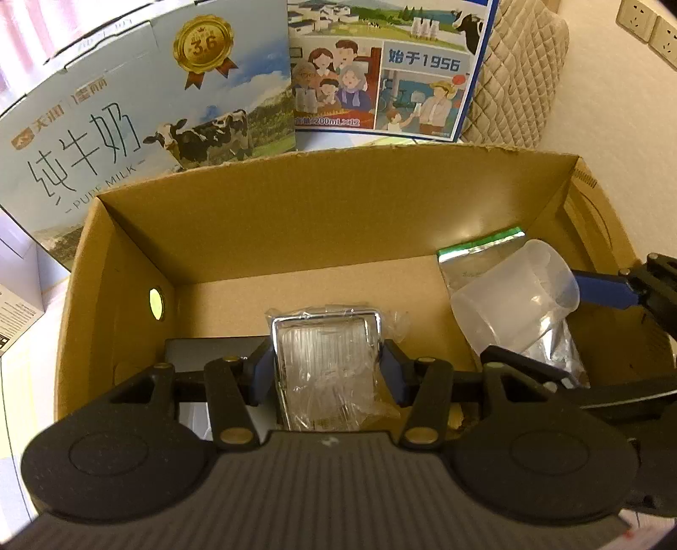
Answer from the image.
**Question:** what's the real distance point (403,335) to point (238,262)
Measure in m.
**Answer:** 0.141

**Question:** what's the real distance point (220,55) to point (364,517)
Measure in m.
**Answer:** 0.264

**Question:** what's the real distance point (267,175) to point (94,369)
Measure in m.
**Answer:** 0.141

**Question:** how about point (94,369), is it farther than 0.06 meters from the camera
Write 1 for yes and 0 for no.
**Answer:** 1

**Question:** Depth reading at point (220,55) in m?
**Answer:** 0.187

